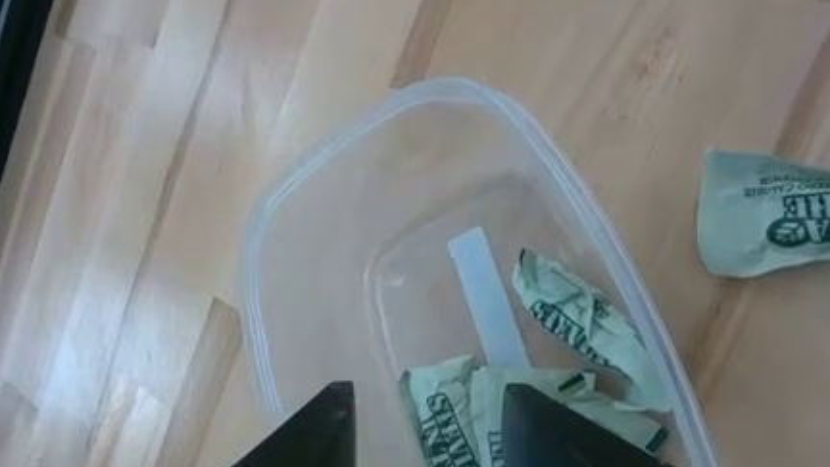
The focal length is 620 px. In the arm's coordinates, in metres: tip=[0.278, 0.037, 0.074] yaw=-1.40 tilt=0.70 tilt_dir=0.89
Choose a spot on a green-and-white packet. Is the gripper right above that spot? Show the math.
Green-and-white packet: pixel (567, 304)
Spot straight below the gripper: (541, 407)
Gap right in the picture: about 0.013 m
Gap up in the picture: about 0.025 m
Picture right, in the arm's axes = (cos(yaw), sin(yaw)) = (cos(-1.40), sin(-1.40)) = (0.170, -0.985)
Picture up, in the arm's axes = (-sin(yaw), cos(yaw)) = (0.985, 0.170)
Move = gap right * picture right + gap up * picture up = 0.013 * (0.170, -0.985) + 0.025 * (0.985, 0.170) = (0.027, -0.009) m
New position = tip + move = (0.278, 0.037) + (0.027, -0.009) = (0.305, 0.028) m
Length of the move = sqrt(0.027^2 + (-0.009)^2) = 0.028 m
Lined up (within 0.02 m)? 0.028 >= 0.02, so no
